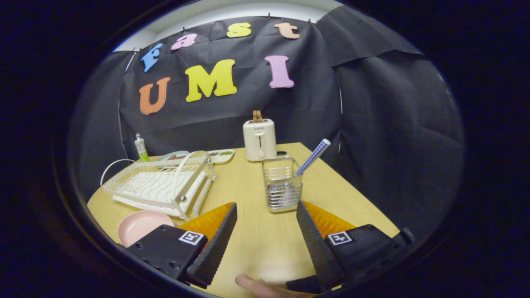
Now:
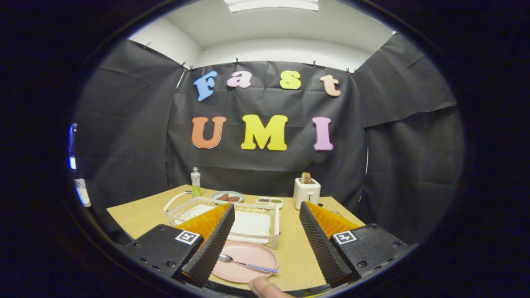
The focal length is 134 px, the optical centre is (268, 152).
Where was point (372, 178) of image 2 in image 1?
[350, 121]
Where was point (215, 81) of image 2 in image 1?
[160, 50]
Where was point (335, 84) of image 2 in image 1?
[293, 29]
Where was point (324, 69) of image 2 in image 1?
[280, 19]
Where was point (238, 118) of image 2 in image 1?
[181, 74]
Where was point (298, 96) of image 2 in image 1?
[248, 41]
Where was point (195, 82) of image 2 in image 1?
[142, 58]
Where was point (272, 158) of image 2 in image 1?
[221, 104]
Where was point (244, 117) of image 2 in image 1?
[187, 71]
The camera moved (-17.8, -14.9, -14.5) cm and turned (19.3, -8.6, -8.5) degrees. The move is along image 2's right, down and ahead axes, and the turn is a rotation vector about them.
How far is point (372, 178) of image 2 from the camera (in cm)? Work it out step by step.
Same point in image 1: (350, 121)
Lens distortion: too large to triangulate
Depth ≈ 83.9 cm
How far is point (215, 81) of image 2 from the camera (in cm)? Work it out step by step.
Same point in image 1: (160, 50)
Lens distortion: too large to triangulate
Depth ≈ 102.9 cm
